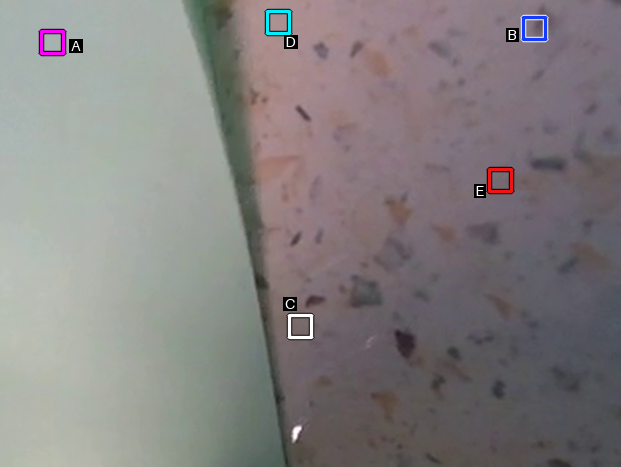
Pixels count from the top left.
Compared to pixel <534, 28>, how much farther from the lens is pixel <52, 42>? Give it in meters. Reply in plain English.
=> by 0.025 m
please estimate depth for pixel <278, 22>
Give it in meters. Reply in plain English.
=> The camera is 0.072 m from pixel <278, 22>.
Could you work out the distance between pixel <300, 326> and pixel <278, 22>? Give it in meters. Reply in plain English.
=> Roughly 0.028 m in a straight line.
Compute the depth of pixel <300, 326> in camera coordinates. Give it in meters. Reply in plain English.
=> Roughly 0.076 m.
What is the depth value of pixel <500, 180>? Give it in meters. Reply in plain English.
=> About 0.065 m.
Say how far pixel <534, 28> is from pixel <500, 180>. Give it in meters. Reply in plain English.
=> Around 0.011 m.
